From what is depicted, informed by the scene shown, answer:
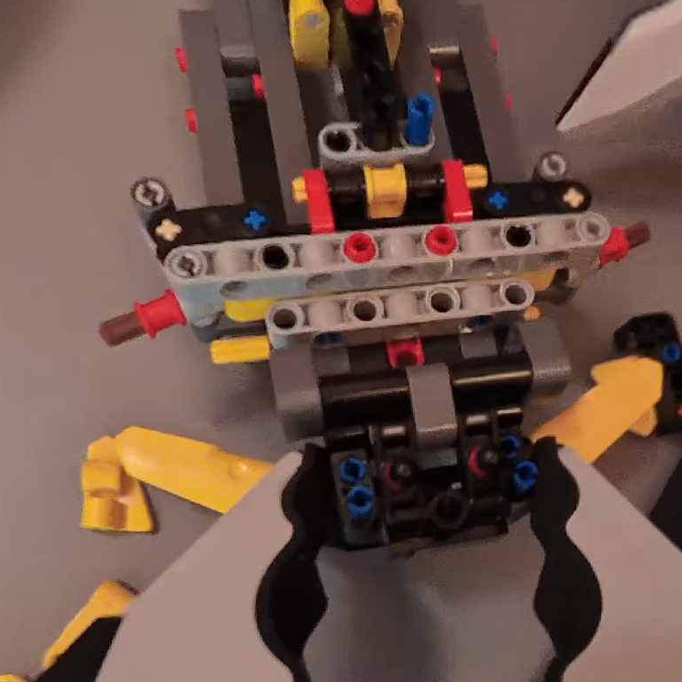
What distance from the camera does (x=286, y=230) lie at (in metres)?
0.15

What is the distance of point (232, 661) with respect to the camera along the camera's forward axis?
8.1cm

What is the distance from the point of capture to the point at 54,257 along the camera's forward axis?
0.626ft

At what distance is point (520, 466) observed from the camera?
13.1cm

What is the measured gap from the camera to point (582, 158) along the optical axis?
22.2 centimetres

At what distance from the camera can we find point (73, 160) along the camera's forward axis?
200mm

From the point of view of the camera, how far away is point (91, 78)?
0.681 ft

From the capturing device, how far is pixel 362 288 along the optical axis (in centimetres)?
15.1

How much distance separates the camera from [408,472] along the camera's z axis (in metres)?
0.13
